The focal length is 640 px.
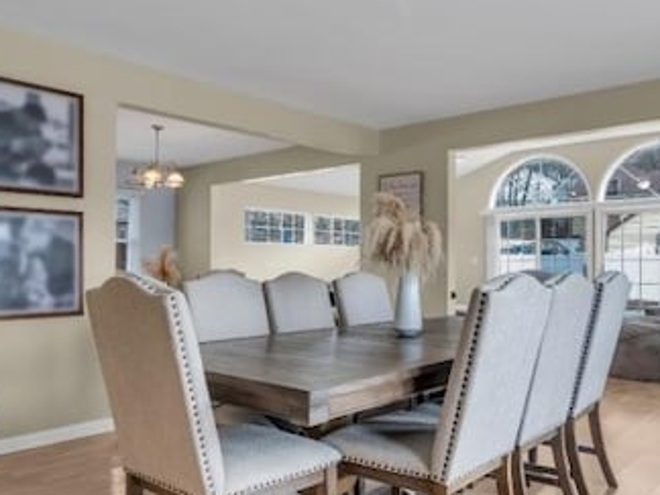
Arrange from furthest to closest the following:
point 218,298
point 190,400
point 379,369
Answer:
point 218,298 > point 379,369 > point 190,400

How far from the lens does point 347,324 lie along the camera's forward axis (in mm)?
3396

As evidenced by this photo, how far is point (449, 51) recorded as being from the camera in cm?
401

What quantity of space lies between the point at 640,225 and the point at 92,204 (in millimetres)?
7522

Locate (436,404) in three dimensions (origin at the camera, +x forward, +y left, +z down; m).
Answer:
(2.62, -0.45, 0.66)

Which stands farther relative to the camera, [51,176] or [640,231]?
[640,231]

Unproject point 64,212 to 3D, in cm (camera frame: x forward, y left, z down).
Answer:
(373, 155, -20)

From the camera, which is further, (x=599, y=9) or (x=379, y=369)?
(x=599, y=9)

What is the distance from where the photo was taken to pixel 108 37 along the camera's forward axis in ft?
12.3

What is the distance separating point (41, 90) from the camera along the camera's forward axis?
144 inches

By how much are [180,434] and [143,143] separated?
626cm

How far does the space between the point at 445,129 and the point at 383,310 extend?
253cm

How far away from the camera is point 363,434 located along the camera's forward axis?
2.05m

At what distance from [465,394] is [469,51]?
2.82 metres

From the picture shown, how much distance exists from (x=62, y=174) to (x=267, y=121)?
72.2 inches

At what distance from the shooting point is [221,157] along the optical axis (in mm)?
8356

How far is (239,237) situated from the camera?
930 centimetres

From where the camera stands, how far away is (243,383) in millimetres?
1833

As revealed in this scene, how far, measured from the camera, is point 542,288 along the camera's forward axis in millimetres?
1940

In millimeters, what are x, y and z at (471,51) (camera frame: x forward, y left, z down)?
(4006, -874, -1198)

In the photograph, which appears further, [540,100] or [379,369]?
[540,100]

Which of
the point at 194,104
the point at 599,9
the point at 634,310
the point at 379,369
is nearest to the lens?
the point at 379,369

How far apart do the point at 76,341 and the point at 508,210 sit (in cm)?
757
